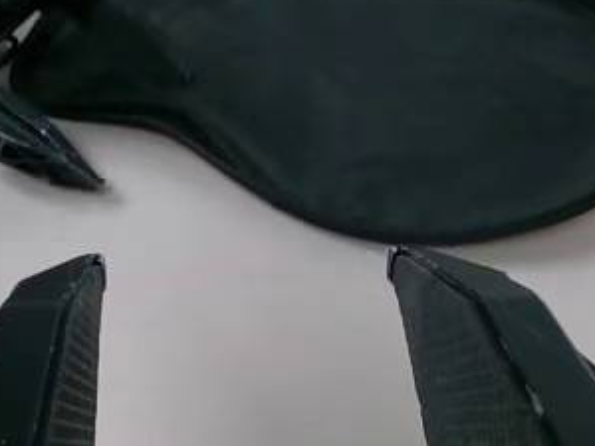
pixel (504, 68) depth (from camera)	36.0 centimeters
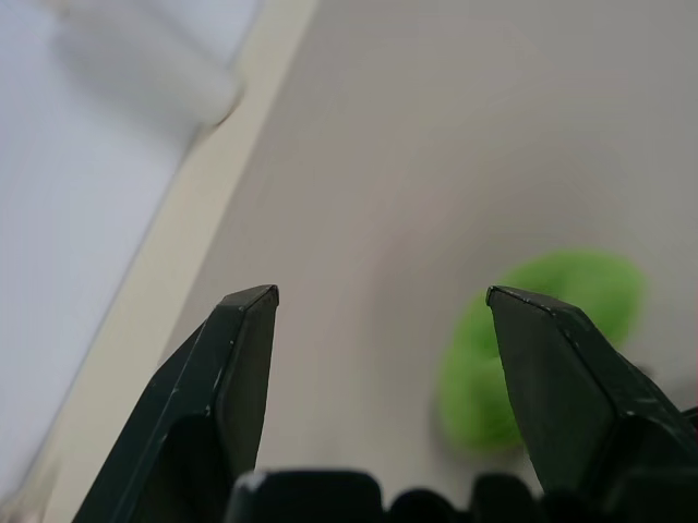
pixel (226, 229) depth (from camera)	40.1 centimeters
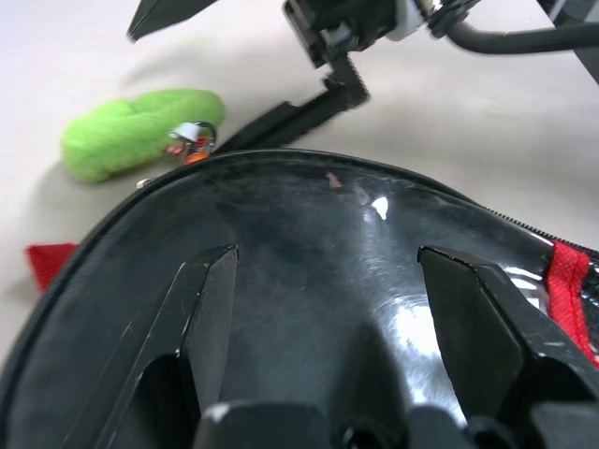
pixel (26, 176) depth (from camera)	17.2 centimeters
